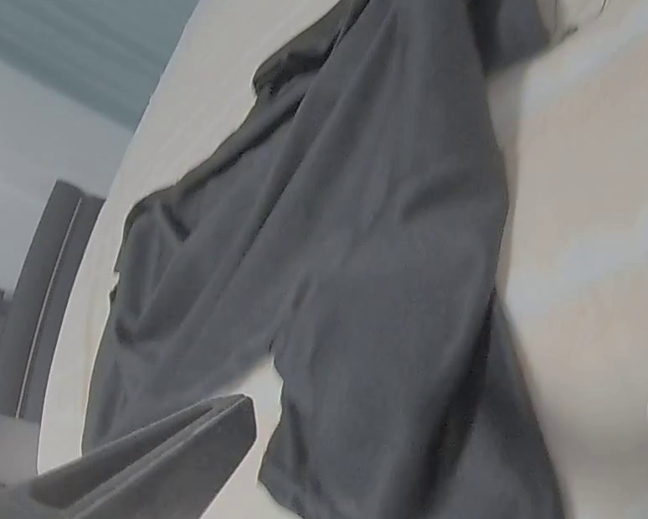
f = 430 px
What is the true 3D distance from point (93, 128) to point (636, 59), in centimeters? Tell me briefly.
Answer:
The distance is about 278.2 cm.
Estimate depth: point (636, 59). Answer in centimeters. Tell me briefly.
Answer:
Roughly 11.4 cm from the viewpoint.
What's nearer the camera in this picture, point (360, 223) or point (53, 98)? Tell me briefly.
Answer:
Point (360, 223) is the nearer one.
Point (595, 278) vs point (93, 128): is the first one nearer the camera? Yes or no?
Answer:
Yes.
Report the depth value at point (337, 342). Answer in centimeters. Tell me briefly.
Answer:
Maybe 18.4 cm.
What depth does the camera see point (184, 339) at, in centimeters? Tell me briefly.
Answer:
Approximately 31.0 cm.
